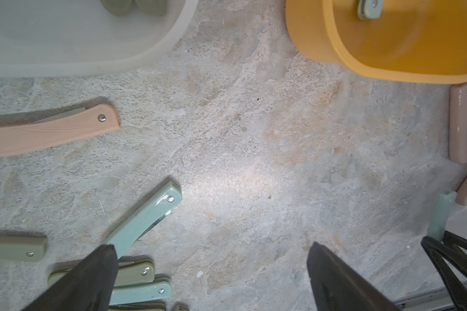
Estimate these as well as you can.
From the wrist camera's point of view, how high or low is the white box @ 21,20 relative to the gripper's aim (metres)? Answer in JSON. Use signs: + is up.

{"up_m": 0.089}

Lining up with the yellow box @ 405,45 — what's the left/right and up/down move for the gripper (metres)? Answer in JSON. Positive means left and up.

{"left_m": -0.185, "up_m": 0.069}

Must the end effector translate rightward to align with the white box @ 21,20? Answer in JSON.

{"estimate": false}

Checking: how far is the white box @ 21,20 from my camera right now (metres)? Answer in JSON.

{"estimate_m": 0.140}

